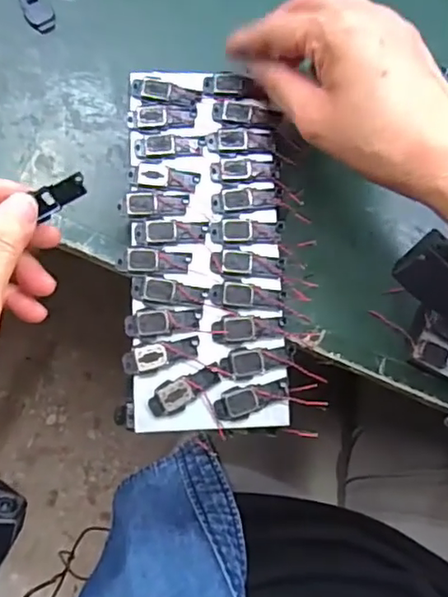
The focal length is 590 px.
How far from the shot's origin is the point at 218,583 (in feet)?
1.21

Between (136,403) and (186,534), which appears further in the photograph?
(186,534)

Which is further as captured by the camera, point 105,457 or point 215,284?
point 105,457

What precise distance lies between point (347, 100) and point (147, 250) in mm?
127

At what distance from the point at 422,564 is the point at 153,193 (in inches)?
12.32

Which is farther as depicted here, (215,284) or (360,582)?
(360,582)

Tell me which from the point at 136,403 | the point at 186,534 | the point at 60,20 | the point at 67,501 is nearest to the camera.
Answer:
the point at 136,403

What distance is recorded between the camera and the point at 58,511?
97.9 centimetres

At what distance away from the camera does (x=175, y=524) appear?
415mm

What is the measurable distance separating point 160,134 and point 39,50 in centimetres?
9.8

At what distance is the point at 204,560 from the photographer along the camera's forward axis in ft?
1.26

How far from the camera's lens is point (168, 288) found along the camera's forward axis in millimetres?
312

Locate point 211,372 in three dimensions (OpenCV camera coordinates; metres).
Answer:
(-0.007, 0.039, 0.310)

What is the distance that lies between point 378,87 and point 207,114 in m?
0.11

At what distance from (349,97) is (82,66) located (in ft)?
0.57

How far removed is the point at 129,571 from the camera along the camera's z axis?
398mm

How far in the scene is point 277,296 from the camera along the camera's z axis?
32.1cm

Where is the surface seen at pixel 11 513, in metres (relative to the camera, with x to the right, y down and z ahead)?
(-0.099, 0.100, 0.278)

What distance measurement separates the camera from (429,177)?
0.25 m

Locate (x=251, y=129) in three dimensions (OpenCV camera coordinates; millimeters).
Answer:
(16, -97, 333)

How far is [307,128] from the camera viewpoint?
11.34 inches

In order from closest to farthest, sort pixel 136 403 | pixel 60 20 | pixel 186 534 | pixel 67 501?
pixel 136 403, pixel 60 20, pixel 186 534, pixel 67 501

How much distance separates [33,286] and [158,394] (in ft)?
0.28
